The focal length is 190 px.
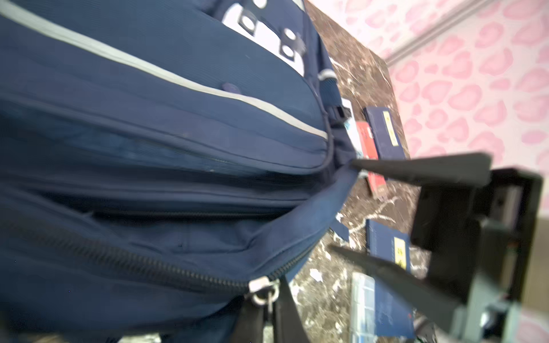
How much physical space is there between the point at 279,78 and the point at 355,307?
0.34 m

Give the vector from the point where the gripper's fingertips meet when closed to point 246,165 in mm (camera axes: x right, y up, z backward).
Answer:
(-12, 54, -25)

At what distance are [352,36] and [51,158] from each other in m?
0.76

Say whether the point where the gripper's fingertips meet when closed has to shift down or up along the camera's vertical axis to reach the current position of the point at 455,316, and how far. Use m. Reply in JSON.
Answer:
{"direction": "down", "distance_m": 0.027}

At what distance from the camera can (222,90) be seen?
0.14 metres

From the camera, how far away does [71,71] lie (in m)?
0.09

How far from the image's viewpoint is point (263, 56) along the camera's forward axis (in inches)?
7.29

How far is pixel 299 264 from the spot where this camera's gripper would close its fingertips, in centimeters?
1.9

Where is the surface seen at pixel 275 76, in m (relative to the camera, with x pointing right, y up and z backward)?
(0.007, 0.084, -0.183)

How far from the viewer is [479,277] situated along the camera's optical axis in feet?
0.37

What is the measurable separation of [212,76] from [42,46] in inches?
3.23

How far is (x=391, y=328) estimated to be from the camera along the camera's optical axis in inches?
13.81

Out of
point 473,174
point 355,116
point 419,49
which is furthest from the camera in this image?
point 419,49

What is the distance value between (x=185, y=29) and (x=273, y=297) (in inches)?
6.60

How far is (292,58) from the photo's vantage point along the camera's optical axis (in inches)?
9.26

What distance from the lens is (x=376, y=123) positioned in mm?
505

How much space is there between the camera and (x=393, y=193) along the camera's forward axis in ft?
1.64

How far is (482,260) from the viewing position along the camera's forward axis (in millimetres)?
113

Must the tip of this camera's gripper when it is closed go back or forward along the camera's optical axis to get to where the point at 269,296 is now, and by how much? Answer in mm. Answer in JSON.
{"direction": "back", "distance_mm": 19}

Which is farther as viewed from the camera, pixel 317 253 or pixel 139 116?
pixel 317 253

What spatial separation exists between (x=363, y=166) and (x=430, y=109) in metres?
0.71

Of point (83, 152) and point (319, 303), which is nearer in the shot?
point (83, 152)

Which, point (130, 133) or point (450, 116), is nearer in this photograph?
point (130, 133)

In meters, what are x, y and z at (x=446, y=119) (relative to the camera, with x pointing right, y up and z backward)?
(0.571, 0.153, -0.608)

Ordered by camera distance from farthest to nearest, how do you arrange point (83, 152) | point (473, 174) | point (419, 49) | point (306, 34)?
point (419, 49), point (306, 34), point (473, 174), point (83, 152)

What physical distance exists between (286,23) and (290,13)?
0.03m

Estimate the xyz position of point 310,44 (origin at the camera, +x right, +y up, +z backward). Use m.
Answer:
(0.061, 0.165, -0.267)
